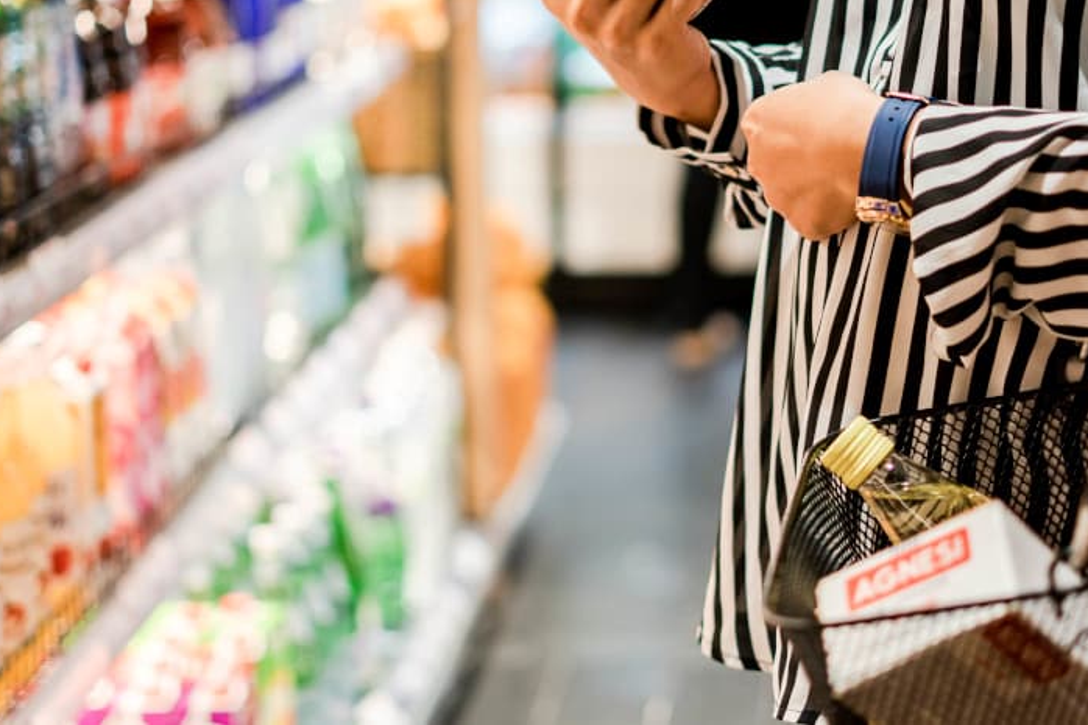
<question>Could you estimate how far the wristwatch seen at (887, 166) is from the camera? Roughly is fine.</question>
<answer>1.7 m, roughly.</answer>
